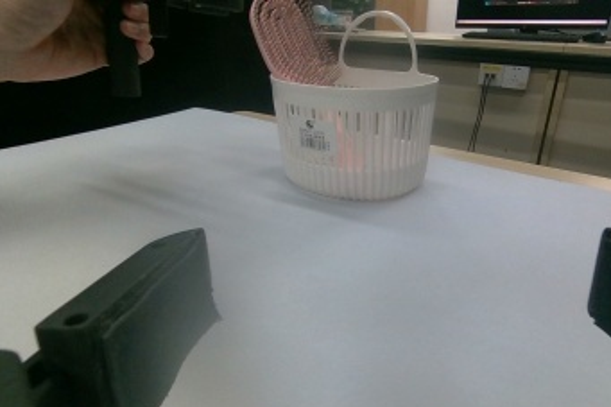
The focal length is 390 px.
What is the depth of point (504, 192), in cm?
37.5
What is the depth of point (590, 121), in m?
1.339
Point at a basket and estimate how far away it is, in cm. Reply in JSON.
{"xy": [353, 124], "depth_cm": 31.6}
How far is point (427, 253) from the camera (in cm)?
28.2
